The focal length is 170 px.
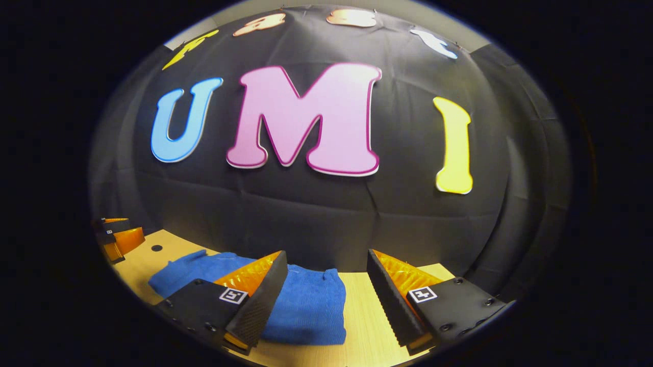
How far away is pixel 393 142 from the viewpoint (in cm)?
31.6

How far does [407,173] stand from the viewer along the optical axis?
0.327 meters

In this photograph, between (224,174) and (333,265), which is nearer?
(224,174)

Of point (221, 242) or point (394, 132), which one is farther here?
point (221, 242)

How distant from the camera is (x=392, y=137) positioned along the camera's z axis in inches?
12.37

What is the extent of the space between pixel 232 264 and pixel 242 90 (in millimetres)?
528

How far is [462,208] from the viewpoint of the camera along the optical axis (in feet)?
1.138

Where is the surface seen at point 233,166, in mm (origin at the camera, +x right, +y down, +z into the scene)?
(-219, -56, 327)

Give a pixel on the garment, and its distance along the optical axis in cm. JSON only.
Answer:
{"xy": [311, 306], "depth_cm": 24.5}

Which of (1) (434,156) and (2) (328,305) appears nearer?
(2) (328,305)

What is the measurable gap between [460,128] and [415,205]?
0.293 meters

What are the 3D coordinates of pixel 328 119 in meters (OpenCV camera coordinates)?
(-0.001, -0.161, 0.307)

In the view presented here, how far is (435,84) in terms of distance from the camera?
30.0cm

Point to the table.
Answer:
(367,316)

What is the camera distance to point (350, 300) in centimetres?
28.7

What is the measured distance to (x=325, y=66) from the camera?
0.939 feet

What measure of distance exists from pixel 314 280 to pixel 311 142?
38.0cm

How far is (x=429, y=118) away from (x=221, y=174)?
1.764 feet

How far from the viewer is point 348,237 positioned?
36.2 cm
